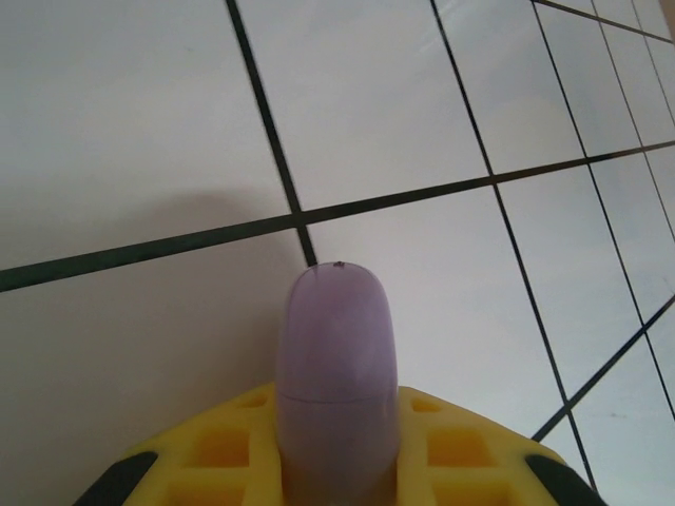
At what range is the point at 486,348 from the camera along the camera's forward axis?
0.494ft

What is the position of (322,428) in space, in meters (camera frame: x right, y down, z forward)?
(-0.002, 0.025, 0.060)

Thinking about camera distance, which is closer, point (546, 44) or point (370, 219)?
point (370, 219)

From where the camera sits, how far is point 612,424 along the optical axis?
0.624 ft

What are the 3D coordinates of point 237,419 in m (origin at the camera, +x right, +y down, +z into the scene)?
(-0.017, 0.028, 0.072)

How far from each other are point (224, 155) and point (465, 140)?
106 mm

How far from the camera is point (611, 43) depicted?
303 millimetres

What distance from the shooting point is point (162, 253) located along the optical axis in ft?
0.308

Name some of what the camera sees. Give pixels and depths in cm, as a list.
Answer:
- white tiled table [137,242]: 9.1 cm
- lilac case [338,358]: 6.1 cm

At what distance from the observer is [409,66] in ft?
0.525

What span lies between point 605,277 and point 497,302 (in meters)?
0.100

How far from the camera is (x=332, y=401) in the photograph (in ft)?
0.196

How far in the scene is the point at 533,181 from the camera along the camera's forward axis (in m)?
0.195

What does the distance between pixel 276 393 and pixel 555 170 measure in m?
0.200

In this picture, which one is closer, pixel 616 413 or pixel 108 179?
pixel 108 179

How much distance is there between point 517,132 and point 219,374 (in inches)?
6.85

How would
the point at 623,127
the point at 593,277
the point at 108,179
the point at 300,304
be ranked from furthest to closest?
1. the point at 623,127
2. the point at 593,277
3. the point at 108,179
4. the point at 300,304

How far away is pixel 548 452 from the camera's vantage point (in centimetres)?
6.3
